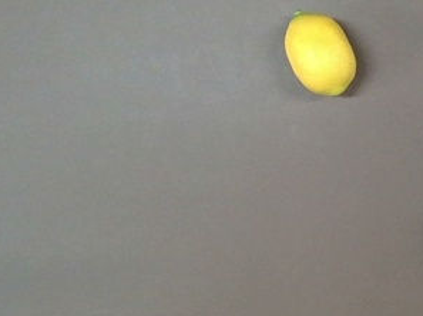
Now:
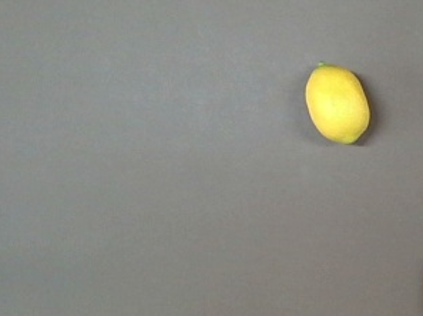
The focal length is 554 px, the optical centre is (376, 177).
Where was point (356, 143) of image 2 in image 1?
[345, 93]
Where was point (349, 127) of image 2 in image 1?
[336, 77]
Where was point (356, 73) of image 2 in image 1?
[337, 18]
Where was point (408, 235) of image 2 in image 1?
[408, 185]
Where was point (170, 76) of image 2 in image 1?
[137, 42]
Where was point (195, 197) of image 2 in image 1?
[182, 168]
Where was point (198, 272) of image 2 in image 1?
[195, 246]
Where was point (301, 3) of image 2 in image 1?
out of view
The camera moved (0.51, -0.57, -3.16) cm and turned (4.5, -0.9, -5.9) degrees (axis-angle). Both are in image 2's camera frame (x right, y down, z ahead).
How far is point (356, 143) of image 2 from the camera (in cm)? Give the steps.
In image 1: (345, 93)
Lens distortion: small
Corrected for the turn = (345, 93) rotated by (-4.5, 0.9, 5.9) degrees = (360, 135)
Shift in y = 135 - 143 = -8 px, too small to triangulate
Depth by eye ~ 62.8 cm
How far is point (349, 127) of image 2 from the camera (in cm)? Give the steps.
In image 1: (336, 77)
Lens distortion: small
Corrected for the turn = (336, 77) rotated by (-4.5, 0.9, 5.9) degrees = (353, 118)
Shift in y = 118 - 127 = -9 px, too small to triangulate
Depth by eye ~ 56.9 cm
